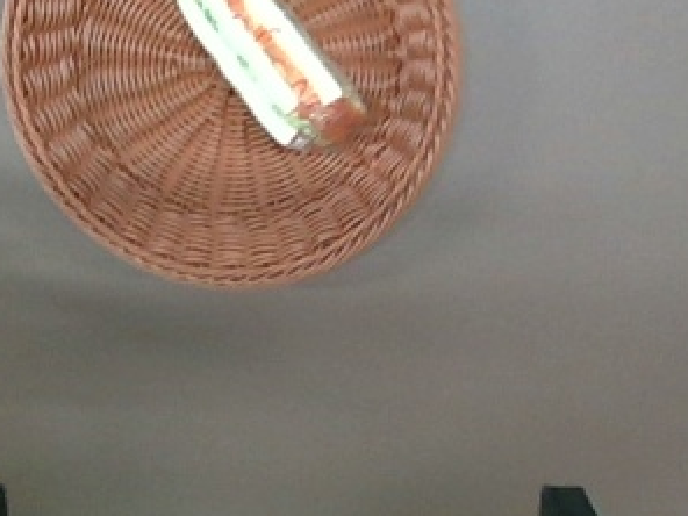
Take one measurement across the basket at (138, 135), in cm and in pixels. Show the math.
Real size ≈ 29.2 cm
Opposite edges: (1, 54), (459, 54)
Size in the image = 459 - 1 = 458 px
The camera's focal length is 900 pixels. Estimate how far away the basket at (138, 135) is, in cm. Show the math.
Depth = focal length * real size / size in the image = 900 * 29.2 / 458 = 57.4 cm
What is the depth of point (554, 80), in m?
0.643
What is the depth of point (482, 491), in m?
0.724
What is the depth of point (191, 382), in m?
0.691
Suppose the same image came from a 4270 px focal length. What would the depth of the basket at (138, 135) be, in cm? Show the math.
Depth = focal length * real size / size in the image = 4270 * 29.2 / 458 = 272.2 cm
